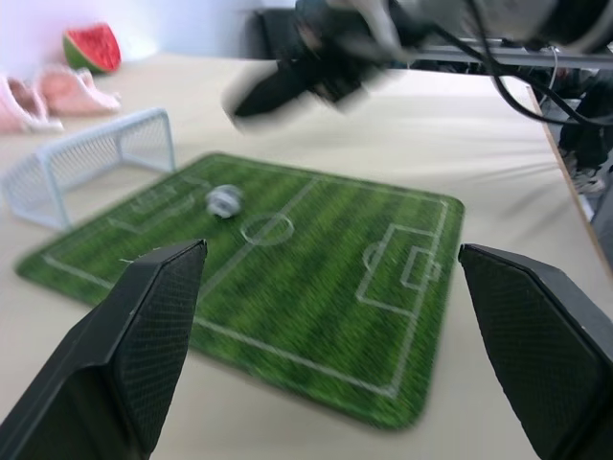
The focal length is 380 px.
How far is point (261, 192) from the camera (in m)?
0.307
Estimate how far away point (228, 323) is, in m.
0.186
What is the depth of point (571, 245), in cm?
24.6
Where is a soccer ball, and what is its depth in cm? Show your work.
Location: (224, 198)
Edges: (207, 202), (240, 202)
Size in the image = 240 - 207 = 33 px
Real size ~ 2.4 cm
Distance = focal length * real size / size in the image = 380 * 2.4 / 33 = 27.6 cm
